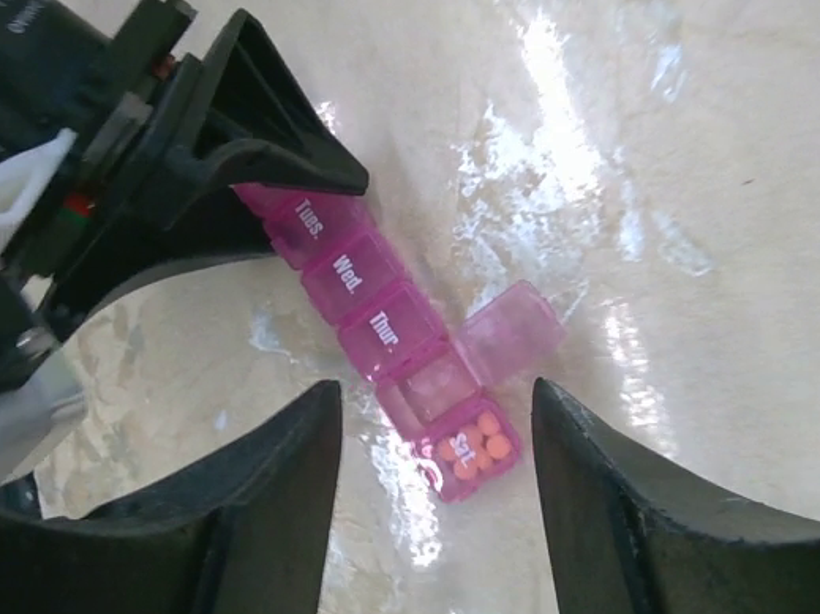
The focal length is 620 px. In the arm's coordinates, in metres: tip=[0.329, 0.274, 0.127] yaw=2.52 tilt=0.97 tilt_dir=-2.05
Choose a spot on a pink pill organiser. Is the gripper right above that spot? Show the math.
Pink pill organiser: at (432, 376)
Going straight down, the gripper lands at: (492, 383)
Error right in the picture ≈ -0.024 m
Error up in the picture ≈ 0.004 m
Picture right, in the arm's axes = (cos(yaw), sin(yaw)) = (cos(2.52), sin(2.52)) = (-0.813, 0.582)
Picture up, in the arm's axes = (-sin(yaw), cos(yaw)) = (-0.582, -0.813)
Move = error right × picture right + error up × picture up = -0.024 × (-0.813, 0.582) + 0.004 × (-0.582, -0.813) = (0.017, -0.017) m
Target = tip + move = (0.329, 0.274) + (0.017, -0.017) = (0.346, 0.257) m
Distance to move = √(0.017² + (-0.017)²) = 0.024 m
Lined up (within 0.02 m)? 0.024 ≥ 0.02, so no
